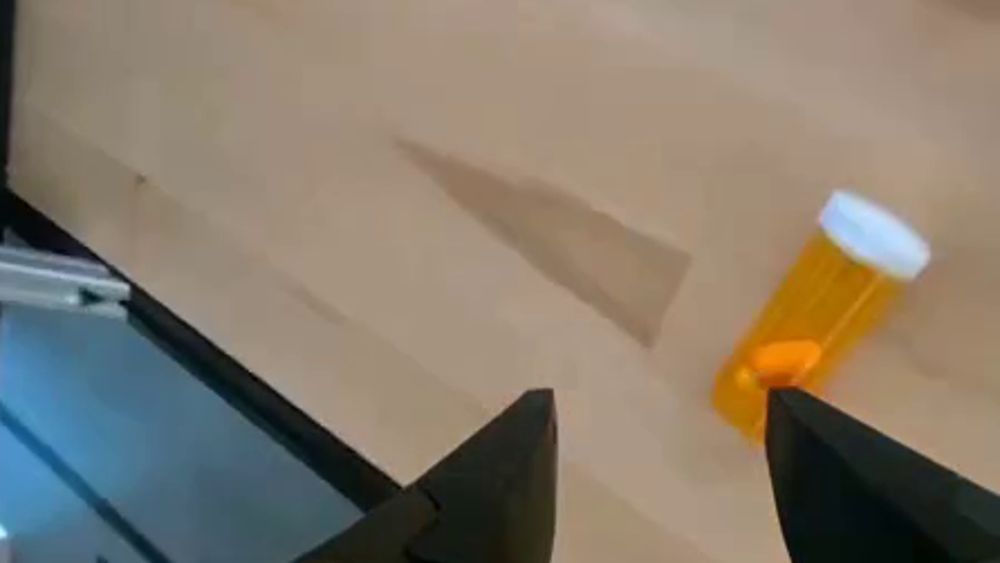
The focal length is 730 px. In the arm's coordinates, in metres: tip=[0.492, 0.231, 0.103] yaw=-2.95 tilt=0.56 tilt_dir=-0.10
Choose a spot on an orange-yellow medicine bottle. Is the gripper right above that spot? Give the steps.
Orange-yellow medicine bottle: at (866, 254)
Spot straight below the gripper: (815, 313)
Offset right in the picture ≈ 0.011 m
Offset up in the picture ≈ 0.016 m
Picture right, in the arm's axes = (cos(yaw), sin(yaw)) = (cos(-2.95), sin(-2.95)) = (-0.982, -0.190)
Picture up, in the arm's axes = (-sin(yaw), cos(yaw)) = (0.190, -0.982)
Move = offset right * picture right + offset up * picture up = 0.011 * (-0.982, -0.190) + 0.016 * (0.190, -0.982) = (-0.008, -0.018) m
Target = tip + move = (0.492, 0.231) + (-0.008, -0.018) = (0.484, 0.213) m
Distance to move = sqrt((-0.008)^2 + (-0.018)^2) = 0.01970 m
Lined up (within 0.02 m)? 0.01970 < 0.02, so yes
